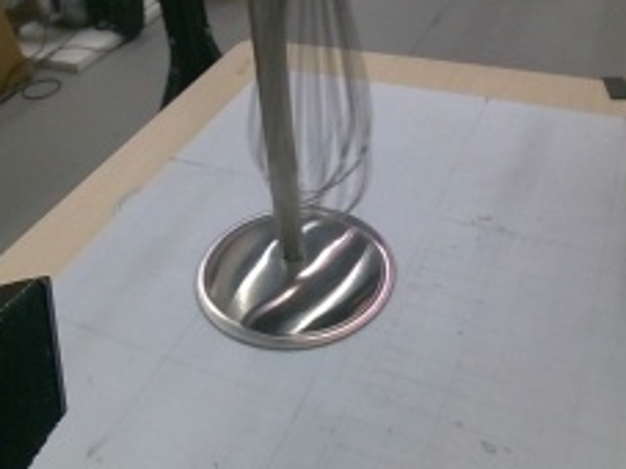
How far away does the spot at pixel (4, 224) sit from the point where this was shot?
Answer: 61.2 inches
How far away does the spot at pixel (541, 28) sit from the point where this was shot?
Answer: 83.6 inches
How far away does the spot at pixel (450, 227) sit from the point where this was shot?
Answer: 18.9 inches
How far away does the spot at pixel (445, 442) sit from the point where this was shot?
Answer: 13.4 inches
How far away does the spot at pixel (67, 188) sit from the point where this was shot?
Answer: 65.1 inches
How far away does the spot at pixel (588, 376) sit from the point where this was shot?
Answer: 14.5 inches
How far from the camera would you say the spot at pixel (95, 456) is?
Answer: 13.6 inches
Let me check the distance from the spot at pixel (588, 376) to the spot at pixel (450, 227).
Answer: 6.2 inches
